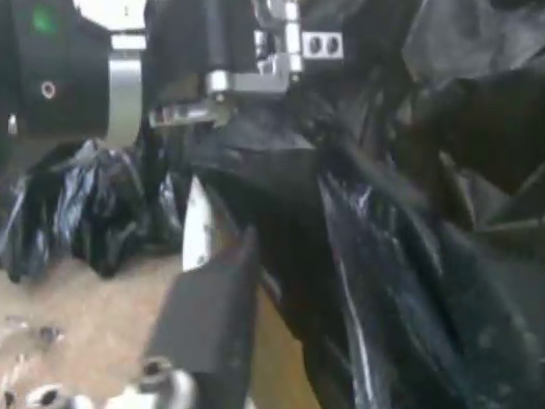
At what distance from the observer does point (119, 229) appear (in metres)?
0.869

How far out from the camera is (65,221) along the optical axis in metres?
0.897

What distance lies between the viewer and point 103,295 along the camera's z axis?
0.837 m

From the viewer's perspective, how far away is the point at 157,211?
2.737ft

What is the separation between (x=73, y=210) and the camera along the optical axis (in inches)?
35.21

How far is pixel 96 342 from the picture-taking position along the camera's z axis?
2.511 ft
